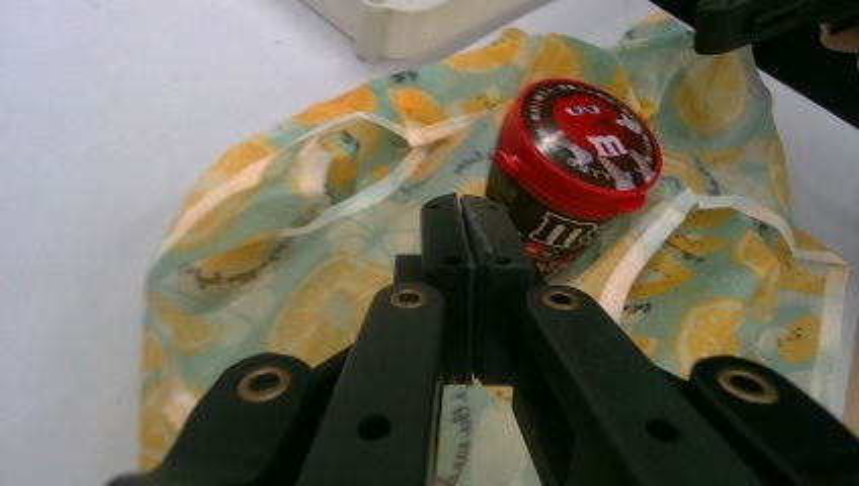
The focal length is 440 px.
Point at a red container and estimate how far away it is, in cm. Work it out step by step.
Location: (576, 167)
Edge pixels: (517, 99), (612, 220)
Apparent size = √((612 − 517)² + (220 − 99)²) = 154 px
Physical size ≈ 6.0 cm
Depth = focal length × physical size ÷ apparent size = 440 × 6.0 ÷ 154 = 17.1 cm
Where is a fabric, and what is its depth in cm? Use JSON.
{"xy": [339, 169], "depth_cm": 17.2}
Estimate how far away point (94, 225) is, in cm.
18.3
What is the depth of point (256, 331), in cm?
14.3
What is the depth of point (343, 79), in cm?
26.8
